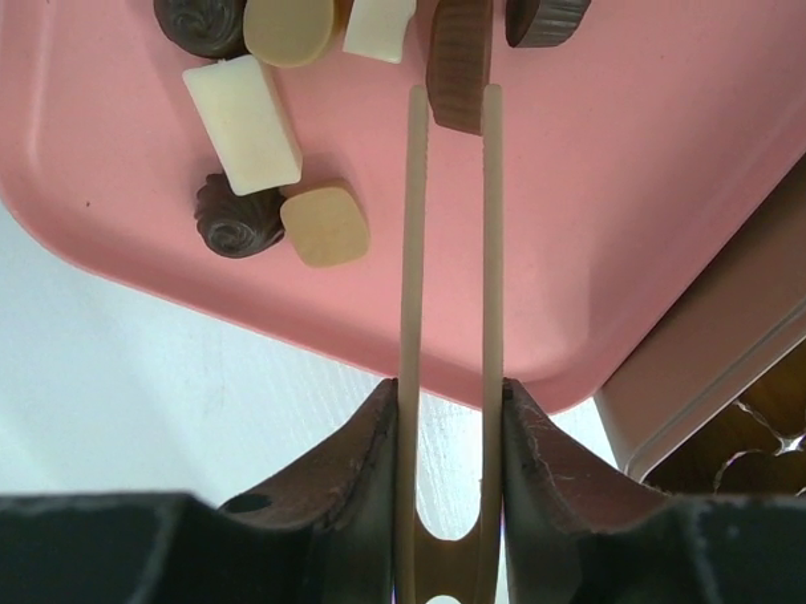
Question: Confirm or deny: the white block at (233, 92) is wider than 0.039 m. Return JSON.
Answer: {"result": false}

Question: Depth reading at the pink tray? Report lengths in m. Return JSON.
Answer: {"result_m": 0.180}

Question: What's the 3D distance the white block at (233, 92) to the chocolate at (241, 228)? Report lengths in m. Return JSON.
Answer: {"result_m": 0.041}

